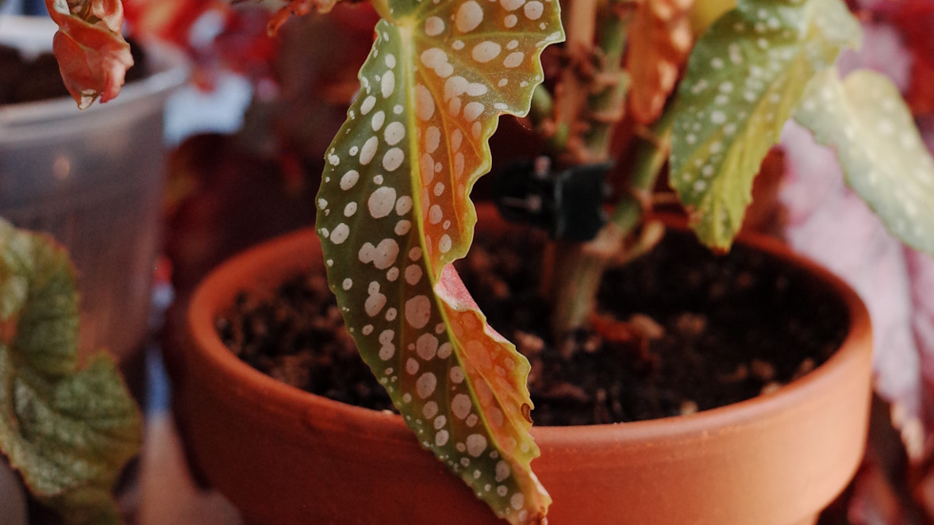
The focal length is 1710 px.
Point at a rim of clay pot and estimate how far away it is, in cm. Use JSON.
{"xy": [597, 457], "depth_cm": 36.4}
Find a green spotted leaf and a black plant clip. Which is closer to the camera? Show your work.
Green spotted leaf: at (444, 152), depth ≈ 33.3 cm
Black plant clip: at (553, 198), depth ≈ 43.0 cm
Comparison: 33.3 < 43.0
Closer: green spotted leaf
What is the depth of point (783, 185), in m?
0.506
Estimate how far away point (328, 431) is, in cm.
37.1
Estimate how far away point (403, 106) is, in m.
0.343
